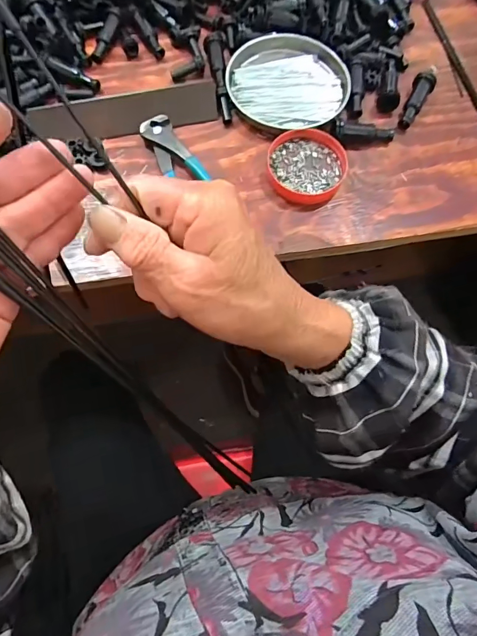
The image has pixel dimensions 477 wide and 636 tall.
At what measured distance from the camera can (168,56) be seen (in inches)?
19.49

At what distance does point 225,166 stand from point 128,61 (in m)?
0.188

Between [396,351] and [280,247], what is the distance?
20.7 centimetres

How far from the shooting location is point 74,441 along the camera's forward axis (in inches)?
22.09

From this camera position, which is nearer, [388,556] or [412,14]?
[388,556]

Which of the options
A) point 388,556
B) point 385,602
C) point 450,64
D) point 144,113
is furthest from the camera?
point 450,64

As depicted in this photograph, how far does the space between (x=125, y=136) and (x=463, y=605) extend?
47.6cm

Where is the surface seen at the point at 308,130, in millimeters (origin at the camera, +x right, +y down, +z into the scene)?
(75, -202, 446)

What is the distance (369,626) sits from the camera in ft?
0.616

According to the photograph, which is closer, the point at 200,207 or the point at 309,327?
the point at 200,207

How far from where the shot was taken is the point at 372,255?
1270mm

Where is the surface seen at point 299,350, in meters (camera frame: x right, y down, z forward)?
(0.032, 0.017, 0.221)

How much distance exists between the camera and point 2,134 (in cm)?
19.1

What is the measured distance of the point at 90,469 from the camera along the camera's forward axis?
556 mm

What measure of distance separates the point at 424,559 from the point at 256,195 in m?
0.338

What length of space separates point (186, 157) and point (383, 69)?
0.269 m

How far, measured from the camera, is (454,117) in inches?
18.80

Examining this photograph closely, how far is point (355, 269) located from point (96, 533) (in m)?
1.040

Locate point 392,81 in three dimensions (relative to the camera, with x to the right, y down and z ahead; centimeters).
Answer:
(17.7, -27.1, 47.5)

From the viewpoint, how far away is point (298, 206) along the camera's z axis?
42.4 centimetres

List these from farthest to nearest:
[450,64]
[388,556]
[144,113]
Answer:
[450,64]
[144,113]
[388,556]

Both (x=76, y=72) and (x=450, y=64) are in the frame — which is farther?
(x=450, y=64)

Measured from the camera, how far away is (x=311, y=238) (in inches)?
16.32
